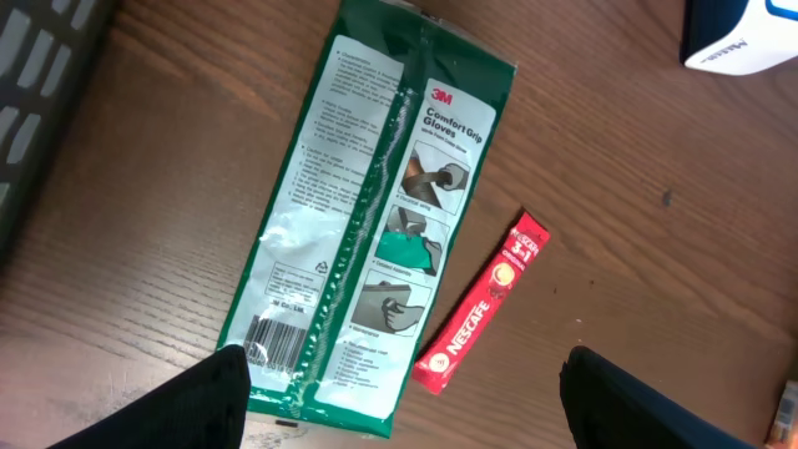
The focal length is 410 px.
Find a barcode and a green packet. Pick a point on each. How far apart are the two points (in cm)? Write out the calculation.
Barcode: at (276, 338), depth ≈ 26.8 cm
Green packet: at (408, 92), depth ≈ 28.2 cm
Difference across the image ≈ 18.9 cm
Depth difference = 28.2 - 26.8 = 1.4 cm
Distance = sqrt(difference across the image^2 + depth difference^2) = sqrt(18.9^2 + 1.4^2) = 19.0 cm
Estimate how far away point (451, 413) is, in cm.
32.5
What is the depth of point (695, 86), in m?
0.373
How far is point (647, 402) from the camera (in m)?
0.067
